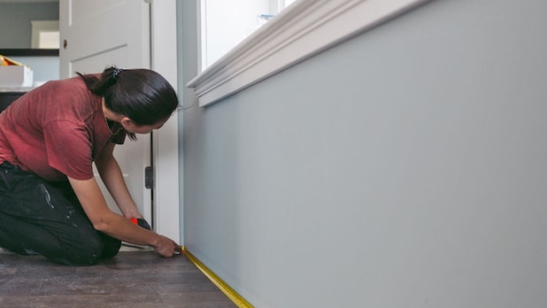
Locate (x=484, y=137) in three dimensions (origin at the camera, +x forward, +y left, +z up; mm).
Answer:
(606, -211, 17)

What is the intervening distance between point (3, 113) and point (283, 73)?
62.0 inches

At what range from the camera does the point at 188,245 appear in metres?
2.39

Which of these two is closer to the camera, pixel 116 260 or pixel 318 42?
pixel 318 42

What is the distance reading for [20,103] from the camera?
87.3 inches

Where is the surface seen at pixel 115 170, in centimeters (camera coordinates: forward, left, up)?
(244, 67, -7)

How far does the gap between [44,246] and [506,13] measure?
1997 millimetres

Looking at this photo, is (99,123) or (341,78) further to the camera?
(99,123)

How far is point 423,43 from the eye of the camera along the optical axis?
71cm

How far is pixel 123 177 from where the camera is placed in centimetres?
258

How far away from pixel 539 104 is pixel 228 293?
1226mm

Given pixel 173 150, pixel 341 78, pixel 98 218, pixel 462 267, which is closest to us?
pixel 462 267

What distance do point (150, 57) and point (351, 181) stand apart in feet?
5.81

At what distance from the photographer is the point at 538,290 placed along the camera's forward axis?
0.54m

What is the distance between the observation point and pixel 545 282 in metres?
0.53

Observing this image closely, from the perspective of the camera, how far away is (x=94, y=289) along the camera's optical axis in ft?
5.48

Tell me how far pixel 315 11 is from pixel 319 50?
0.07 meters

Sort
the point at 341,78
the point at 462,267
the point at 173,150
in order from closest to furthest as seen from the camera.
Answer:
1. the point at 462,267
2. the point at 341,78
3. the point at 173,150

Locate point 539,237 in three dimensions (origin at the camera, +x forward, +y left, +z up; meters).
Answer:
(0.54, -0.23, -0.07)

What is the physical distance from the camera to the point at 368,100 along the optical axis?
847mm

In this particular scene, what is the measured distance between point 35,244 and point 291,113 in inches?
57.1

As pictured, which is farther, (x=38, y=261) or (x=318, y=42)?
(x=38, y=261)

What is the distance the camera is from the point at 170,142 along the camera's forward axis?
2.47 meters
